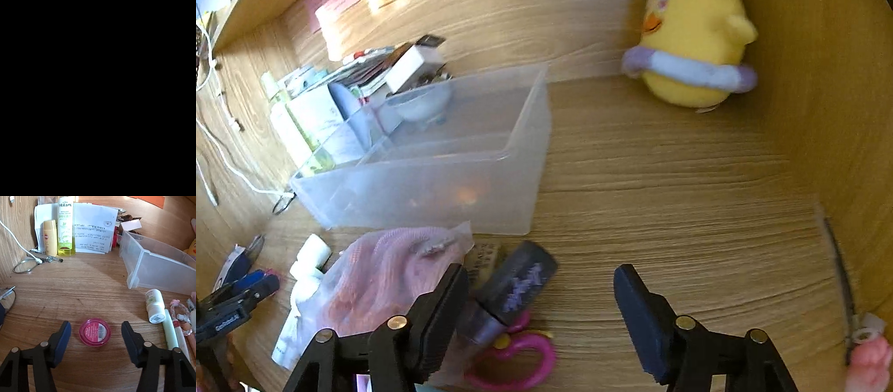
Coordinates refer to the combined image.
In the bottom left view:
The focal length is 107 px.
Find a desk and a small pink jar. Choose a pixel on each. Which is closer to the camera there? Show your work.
Desk: at (79, 292), depth ≈ 17.2 cm
Small pink jar: at (94, 332), depth ≈ 11.9 cm
Compare the depths: 11.9 < 17.2
Answer: small pink jar
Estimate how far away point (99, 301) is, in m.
0.163
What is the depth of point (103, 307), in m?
0.155
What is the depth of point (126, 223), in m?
0.272
